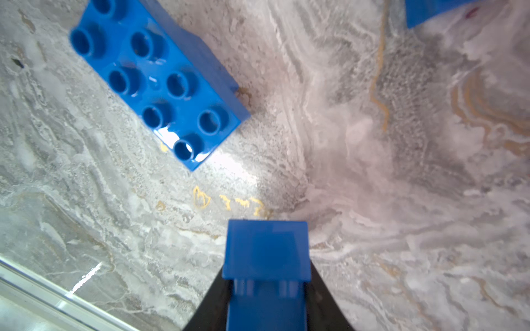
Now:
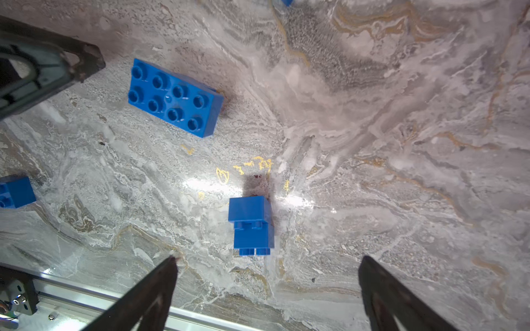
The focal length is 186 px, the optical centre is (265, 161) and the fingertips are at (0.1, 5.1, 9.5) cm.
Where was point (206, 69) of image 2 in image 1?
[238, 48]
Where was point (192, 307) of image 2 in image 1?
[106, 307]
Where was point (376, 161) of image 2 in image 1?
[393, 270]
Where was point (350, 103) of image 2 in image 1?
[406, 201]
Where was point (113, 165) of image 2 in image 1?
[32, 105]
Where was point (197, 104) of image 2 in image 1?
[206, 127]
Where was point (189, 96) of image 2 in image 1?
[196, 98]
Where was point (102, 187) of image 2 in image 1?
[5, 126]
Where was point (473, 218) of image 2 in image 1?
out of view
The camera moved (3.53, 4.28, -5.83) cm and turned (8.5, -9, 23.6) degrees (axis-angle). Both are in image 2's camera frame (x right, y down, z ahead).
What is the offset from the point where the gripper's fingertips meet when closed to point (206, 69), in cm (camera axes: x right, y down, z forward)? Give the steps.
In image 1: (238, 48)
Lens distortion: small
With the camera's turn undone = (238, 48) rotated by (-8.5, 9, -23.6) degrees = (234, 97)
Parallax in x = 234 - 206 = 28 px
Pixels from centre = 234 - 265 = -31 px
Depth = (focal length * move right - pixels from centre * move ahead) / parallax = (186 * 3.53 - (-31) * (-5.83)) / 28 = (656.58 - 180.73) / 28 = 475.85 / 28 = 17.0 cm
Right of the camera ~ -5.3 cm
Down from the camera ~ -7.9 cm
From the fingertips = (right, down, depth) - fingertips = (-5.3, -7.9, 17.0) - (0.1, 5.1, 9.5) = (-5.4, -13.0, 7.5) cm
Between the fingers? no
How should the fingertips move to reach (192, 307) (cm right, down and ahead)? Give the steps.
In image 1: (106, 307)
Lens distortion: small
With the camera's turn undone = (106, 307) rotated by (-8.5, 9, -23.6) degrees = (208, 392)
Parallax in y = 392 - 307 = 85 px
Pixels from centre = 392 - 161 = 231 px
Depth = (focal length * move down - pixels from centre * move ahead) / parallax = (186 * 4.28 - 231 * (-5.83)) / 85 = (796.08 - (-1346.73)) / 85 = 2142.81 / 85 = 25.2 cm
Right of the camera ~ -9.9 cm
Down from the camera ~ 18.4 cm
From the fingertips = (right, down, depth) - fingertips = (-9.9, 18.4, 25.2) - (0.1, 5.1, 9.5) = (-10.0, 13.3, 15.7) cm
Between the fingers? no
